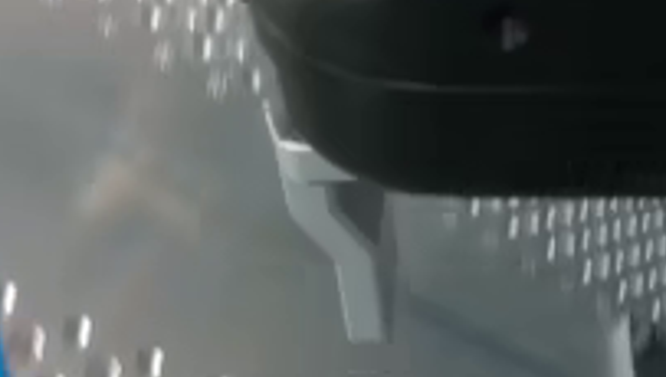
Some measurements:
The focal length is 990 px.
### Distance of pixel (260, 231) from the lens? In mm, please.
335 mm.

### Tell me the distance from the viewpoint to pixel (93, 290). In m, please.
0.287 m.

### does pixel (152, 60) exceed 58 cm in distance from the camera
No.

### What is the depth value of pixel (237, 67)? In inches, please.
15.3 in.

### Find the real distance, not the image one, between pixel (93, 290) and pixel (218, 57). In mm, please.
127 mm.

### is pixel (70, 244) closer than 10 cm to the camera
No.

